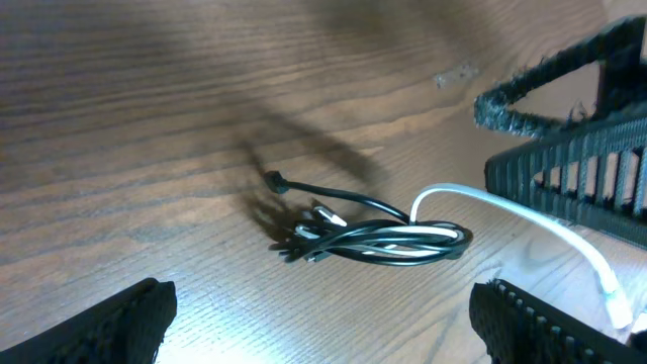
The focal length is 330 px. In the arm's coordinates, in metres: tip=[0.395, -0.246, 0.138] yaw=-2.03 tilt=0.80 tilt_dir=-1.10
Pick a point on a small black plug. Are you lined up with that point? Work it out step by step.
Small black plug: at (275, 181)
Going straight down, the gripper lands at: (209, 262)
Error right in the image: about 0.043 m
Error up in the image: about 0.057 m
Image right, in the arm's axes = (cos(yaw), sin(yaw)) = (cos(-2.03), sin(-2.03)) = (-0.443, -0.896)
Image up, in the arm's axes = (-sin(yaw), cos(yaw)) = (0.896, -0.443)
Move = error right * image right + error up * image up = 0.043 * (-0.443, -0.896) + 0.057 * (0.896, -0.443) = (0.032, -0.064) m
Goal = tip + move = (0.395, -0.246) + (0.032, -0.064) = (0.427, -0.310) m
Distance to move = sqrt(0.032^2 + (-0.064)^2) = 0.072 m
Lined up (within 0.02 m)? 0.072 >= 0.02, so no
